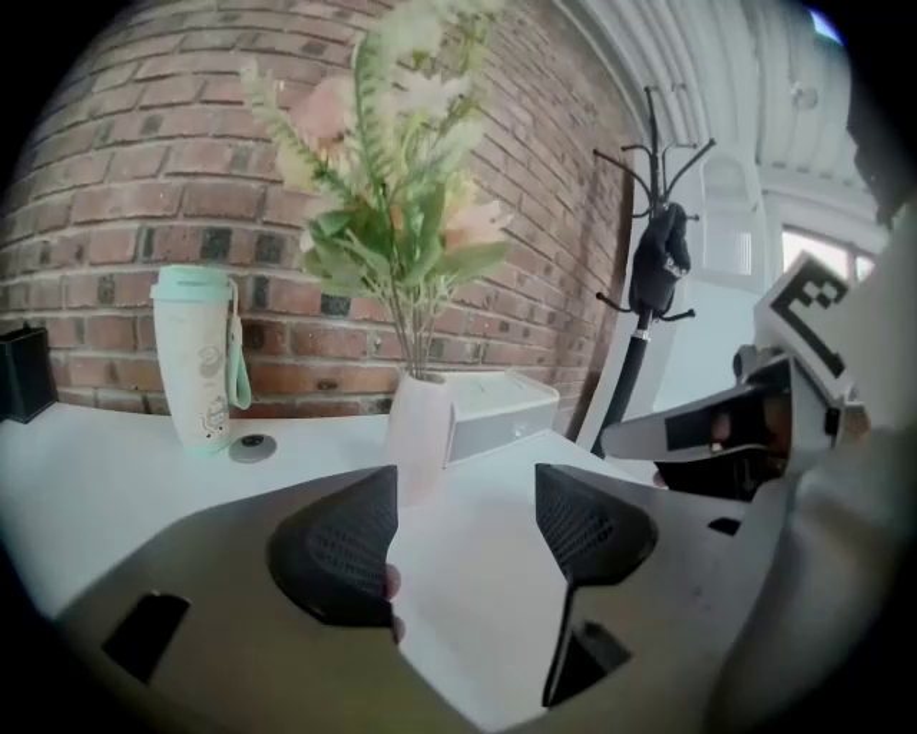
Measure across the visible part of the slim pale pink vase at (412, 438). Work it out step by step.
Real span ≈ 5.3 cm
Edge pixels: (387, 436), (448, 443)
Apparent span = √((448 − 387)² + (443 − 436)²) = 61 px
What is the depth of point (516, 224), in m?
0.421
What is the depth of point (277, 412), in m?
0.266
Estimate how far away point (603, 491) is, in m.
0.050
